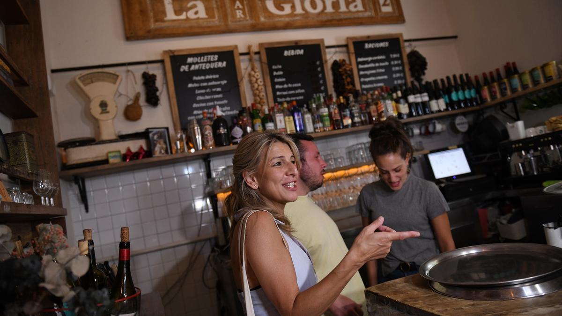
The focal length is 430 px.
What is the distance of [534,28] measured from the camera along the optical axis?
4.00m

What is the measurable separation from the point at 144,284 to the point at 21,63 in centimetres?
204

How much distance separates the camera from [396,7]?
4.67m

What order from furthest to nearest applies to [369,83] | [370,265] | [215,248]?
[369,83] > [215,248] > [370,265]

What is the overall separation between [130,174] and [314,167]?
6.30ft

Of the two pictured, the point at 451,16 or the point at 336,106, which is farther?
the point at 451,16

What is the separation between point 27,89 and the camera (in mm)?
2402

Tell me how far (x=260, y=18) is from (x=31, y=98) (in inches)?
93.8

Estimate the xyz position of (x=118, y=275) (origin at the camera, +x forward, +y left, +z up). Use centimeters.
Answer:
(148, 56, -41)

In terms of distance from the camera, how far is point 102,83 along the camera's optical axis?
3.61m

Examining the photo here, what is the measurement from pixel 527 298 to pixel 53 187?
1.95 m

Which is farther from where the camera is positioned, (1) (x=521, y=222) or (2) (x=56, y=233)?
(1) (x=521, y=222)

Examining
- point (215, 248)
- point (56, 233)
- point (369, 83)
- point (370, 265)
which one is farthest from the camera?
point (369, 83)

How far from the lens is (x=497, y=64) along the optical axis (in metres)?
4.41

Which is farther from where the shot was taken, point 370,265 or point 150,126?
point 150,126

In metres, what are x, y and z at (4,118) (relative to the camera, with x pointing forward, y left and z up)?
(2.20, 1.42, 0.20)

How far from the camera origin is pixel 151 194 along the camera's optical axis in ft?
12.3

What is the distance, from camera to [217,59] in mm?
4004

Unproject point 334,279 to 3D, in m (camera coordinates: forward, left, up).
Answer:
(1.35, -0.17, -0.38)

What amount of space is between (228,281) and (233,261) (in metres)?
1.68

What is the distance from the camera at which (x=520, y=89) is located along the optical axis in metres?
3.95

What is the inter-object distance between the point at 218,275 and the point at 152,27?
90.6 inches

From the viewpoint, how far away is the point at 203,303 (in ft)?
12.2
